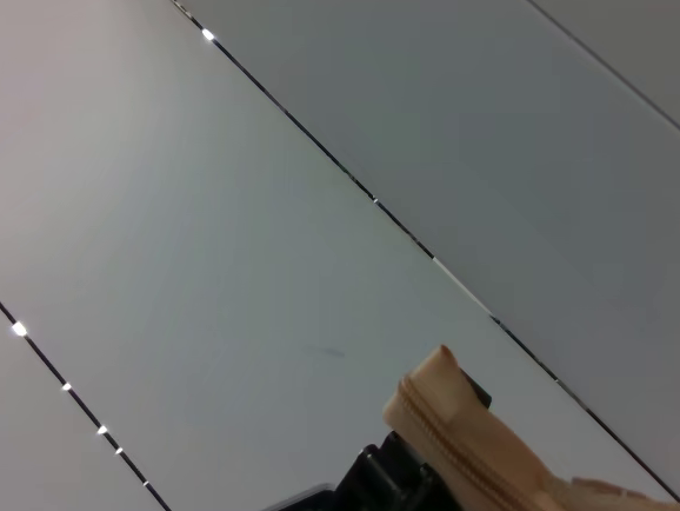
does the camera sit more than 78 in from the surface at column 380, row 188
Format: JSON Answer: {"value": false}
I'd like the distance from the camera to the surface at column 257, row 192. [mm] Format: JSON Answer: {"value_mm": 895}
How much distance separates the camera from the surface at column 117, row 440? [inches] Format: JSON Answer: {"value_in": 30.7}
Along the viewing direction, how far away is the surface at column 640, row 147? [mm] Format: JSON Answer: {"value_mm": 510}
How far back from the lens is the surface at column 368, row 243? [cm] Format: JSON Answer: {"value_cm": 87.7}
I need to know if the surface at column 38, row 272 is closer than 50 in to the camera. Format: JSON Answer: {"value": true}
